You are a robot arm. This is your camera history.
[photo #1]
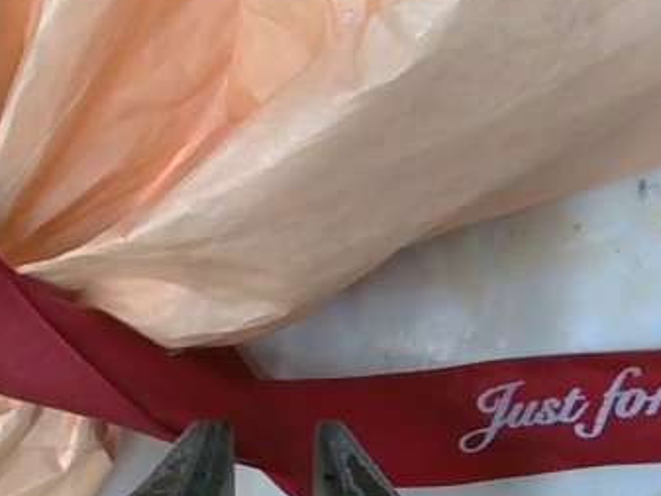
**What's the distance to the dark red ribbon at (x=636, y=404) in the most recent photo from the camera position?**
Approx. 172 millimetres

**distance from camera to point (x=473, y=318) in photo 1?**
Approx. 188 millimetres

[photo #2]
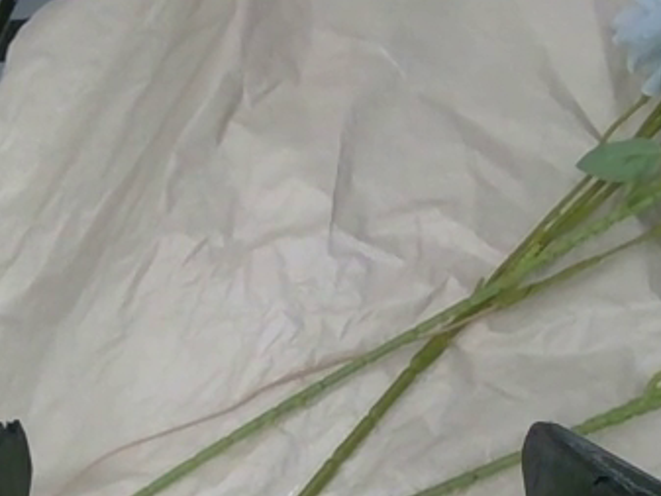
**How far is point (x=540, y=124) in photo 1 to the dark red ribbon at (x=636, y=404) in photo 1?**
Approx. 75 millimetres

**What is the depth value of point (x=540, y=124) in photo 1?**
Approx. 126 millimetres

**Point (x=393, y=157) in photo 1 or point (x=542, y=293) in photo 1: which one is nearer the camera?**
Point (x=393, y=157) in photo 1

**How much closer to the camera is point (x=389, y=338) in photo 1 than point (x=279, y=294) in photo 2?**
218 millimetres

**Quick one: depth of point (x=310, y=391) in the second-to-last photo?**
Approx. 184 millimetres

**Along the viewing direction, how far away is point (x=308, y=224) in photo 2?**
Approx. 416 millimetres

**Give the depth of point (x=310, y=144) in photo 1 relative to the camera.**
Approx. 120 millimetres

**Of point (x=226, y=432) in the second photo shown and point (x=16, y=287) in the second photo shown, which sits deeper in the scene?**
Point (x=16, y=287) in the second photo shown

